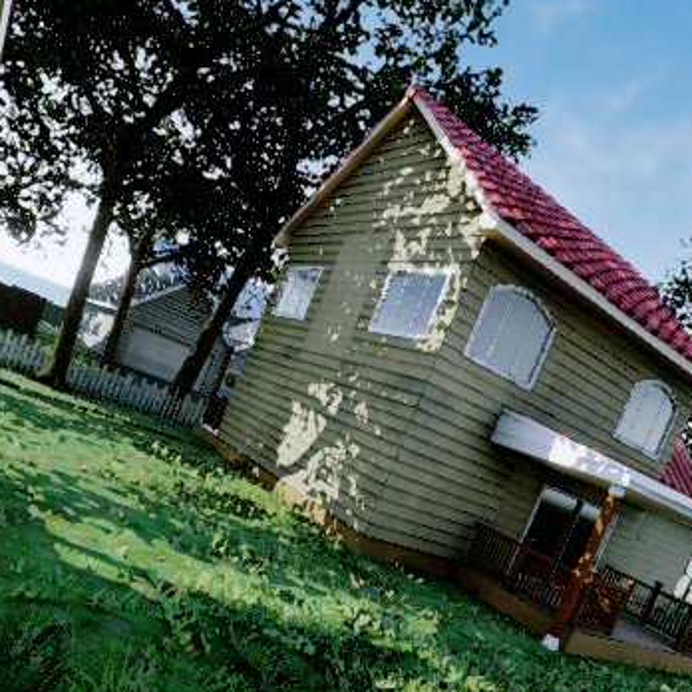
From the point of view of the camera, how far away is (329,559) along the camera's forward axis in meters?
9.36

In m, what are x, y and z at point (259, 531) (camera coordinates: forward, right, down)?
(9.93, -1.40, 3.04)

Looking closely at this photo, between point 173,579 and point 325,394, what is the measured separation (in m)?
8.07

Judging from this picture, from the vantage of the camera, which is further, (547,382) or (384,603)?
(547,382)

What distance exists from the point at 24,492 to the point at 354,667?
4461 mm

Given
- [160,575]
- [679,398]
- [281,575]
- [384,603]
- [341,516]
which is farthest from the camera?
[679,398]

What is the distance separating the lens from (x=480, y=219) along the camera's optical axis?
38.2 feet

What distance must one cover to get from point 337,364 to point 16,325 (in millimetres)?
25100

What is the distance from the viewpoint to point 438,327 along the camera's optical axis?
38.9 feet

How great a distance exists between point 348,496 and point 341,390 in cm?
253

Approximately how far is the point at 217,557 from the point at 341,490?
4858 mm

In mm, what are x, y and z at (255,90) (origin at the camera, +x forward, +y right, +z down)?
(20816, -2719, -7412)

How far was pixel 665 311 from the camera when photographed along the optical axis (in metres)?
16.9

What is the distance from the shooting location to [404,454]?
449 inches

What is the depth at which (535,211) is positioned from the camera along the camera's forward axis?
13440 millimetres

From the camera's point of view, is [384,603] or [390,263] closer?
[384,603]

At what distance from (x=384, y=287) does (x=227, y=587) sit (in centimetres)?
841

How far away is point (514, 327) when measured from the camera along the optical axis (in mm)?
12458

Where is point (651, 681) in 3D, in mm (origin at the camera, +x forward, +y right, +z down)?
(9333, 4856, 5305)

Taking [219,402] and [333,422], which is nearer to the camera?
[333,422]

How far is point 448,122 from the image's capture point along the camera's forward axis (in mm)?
14025

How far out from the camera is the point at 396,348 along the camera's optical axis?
41.4 feet

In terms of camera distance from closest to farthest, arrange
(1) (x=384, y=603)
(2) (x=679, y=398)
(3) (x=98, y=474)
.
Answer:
(1) (x=384, y=603), (3) (x=98, y=474), (2) (x=679, y=398)
